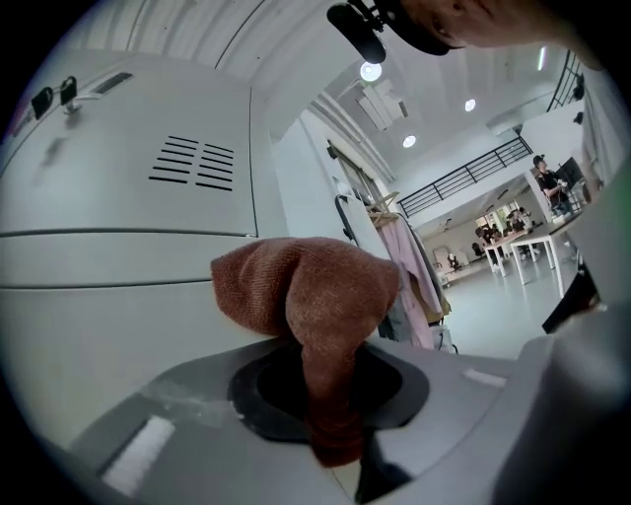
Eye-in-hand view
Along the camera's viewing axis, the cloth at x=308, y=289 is 69 mm out.
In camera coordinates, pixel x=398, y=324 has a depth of 653 mm.
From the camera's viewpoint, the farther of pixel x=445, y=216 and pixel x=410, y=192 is pixel x=410, y=192.
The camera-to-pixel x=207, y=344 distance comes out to 63 mm.
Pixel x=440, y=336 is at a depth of 989 mm.
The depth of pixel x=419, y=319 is 646 mm.
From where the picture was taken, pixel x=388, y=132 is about 3504 mm away.
